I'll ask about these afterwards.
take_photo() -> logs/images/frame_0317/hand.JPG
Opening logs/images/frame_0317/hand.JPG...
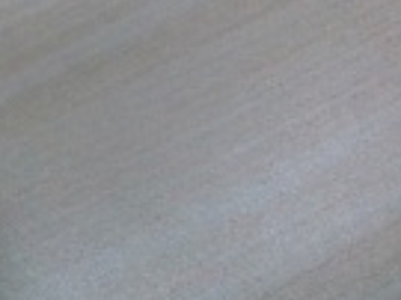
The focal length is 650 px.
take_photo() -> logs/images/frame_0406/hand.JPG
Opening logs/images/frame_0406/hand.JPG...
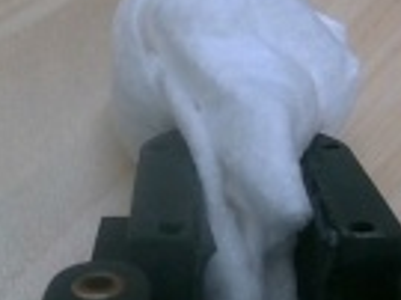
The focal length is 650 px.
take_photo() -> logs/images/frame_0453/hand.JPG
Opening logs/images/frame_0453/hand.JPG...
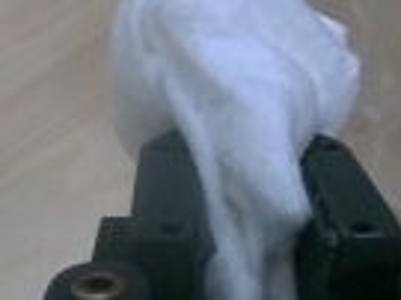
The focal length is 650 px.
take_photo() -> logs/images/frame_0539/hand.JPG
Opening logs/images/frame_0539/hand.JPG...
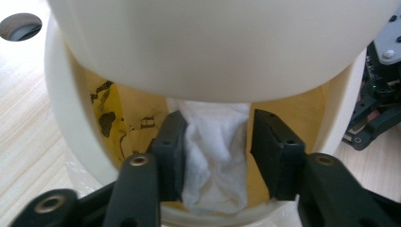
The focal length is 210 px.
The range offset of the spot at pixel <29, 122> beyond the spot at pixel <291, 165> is 14.4cm.
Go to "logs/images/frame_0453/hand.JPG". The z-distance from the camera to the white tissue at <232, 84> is 9.4cm.
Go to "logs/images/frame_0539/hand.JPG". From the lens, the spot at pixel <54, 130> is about 21.7cm away.
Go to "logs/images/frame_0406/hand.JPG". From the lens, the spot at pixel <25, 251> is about 11.0cm away.
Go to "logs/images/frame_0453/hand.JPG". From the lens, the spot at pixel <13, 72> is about 22.9cm away.
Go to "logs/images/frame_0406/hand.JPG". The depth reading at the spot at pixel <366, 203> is 8.1cm.
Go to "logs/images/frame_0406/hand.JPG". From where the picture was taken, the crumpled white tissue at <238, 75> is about 9.0cm away.
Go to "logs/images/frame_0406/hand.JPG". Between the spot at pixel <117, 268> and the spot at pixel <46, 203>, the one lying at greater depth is the spot at pixel <46, 203>.
